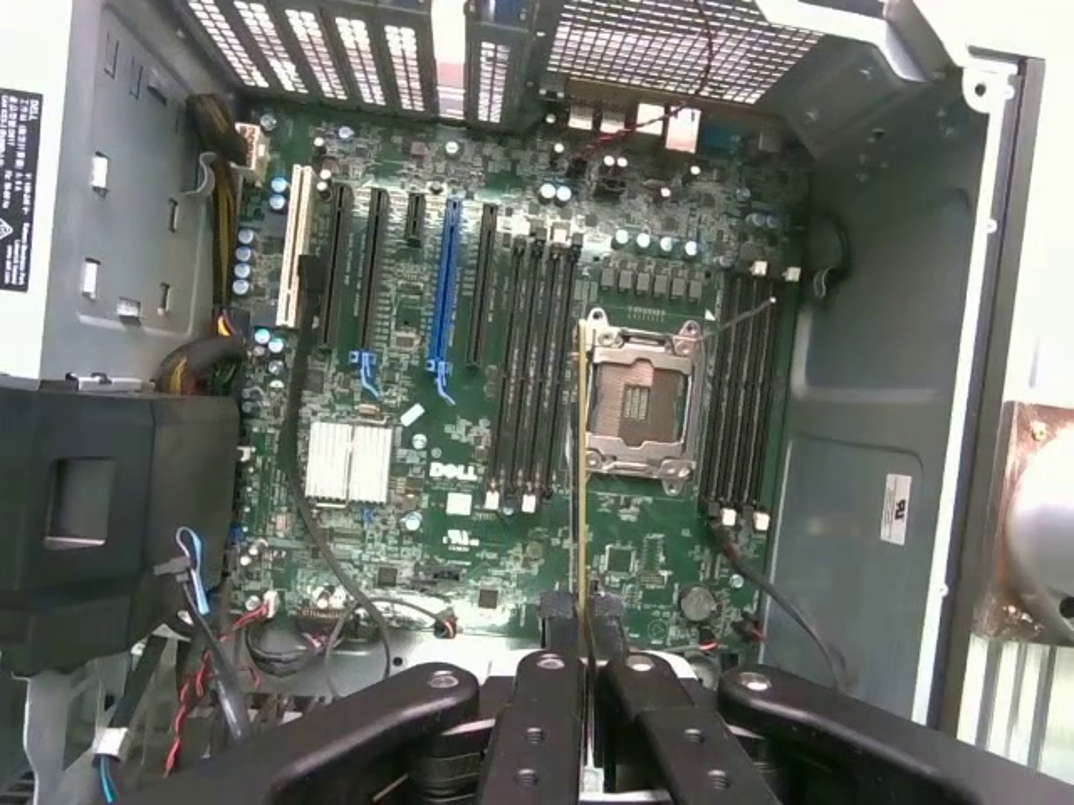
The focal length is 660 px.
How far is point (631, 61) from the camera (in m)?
0.316
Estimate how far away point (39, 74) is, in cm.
21.2
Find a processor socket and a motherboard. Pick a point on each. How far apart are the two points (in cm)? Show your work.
Processor socket: pixel (646, 381), depth ≈ 38.2 cm
Motherboard: pixel (467, 247), depth ≈ 37.1 cm
Offset across the image ≈ 12.7 cm
Depth offset = 38.2 - 37.1 = 1.1 cm
Distance = √(offset across the image² + depth offset²) = √(12.7² + 1.1²) = 12.7 cm
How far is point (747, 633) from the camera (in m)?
0.392
